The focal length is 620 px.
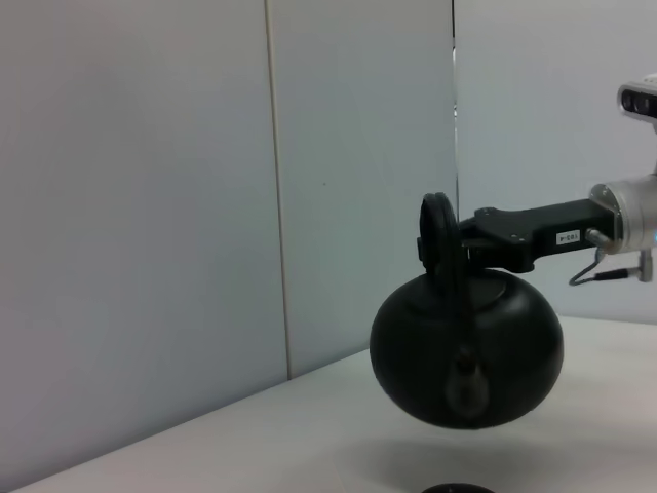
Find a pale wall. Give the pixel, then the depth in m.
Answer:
[154,205], 0.546 m

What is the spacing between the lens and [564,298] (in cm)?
89.2

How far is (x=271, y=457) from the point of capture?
0.490 m

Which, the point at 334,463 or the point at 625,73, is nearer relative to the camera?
the point at 334,463

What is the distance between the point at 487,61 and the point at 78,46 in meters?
0.605

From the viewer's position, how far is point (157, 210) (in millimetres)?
548

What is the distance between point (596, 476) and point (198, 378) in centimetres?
34.5

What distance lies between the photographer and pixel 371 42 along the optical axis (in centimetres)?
77.2

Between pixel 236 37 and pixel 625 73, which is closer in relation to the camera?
pixel 236 37

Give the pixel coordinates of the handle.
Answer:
(440,231)

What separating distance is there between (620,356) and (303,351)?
13.67 inches

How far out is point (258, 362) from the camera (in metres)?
0.648

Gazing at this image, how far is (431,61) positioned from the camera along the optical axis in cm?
88.2

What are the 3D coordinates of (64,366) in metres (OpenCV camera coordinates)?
(-0.200, 0.091, 0.492)

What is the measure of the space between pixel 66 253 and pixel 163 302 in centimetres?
10.0

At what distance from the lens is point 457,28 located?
0.926 metres

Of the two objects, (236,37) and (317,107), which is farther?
(317,107)

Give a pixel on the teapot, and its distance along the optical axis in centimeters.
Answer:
(468, 349), 37.0 centimeters

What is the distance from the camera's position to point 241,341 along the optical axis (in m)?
0.630

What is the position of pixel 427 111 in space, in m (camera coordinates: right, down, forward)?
(0.149, -0.193, 0.880)
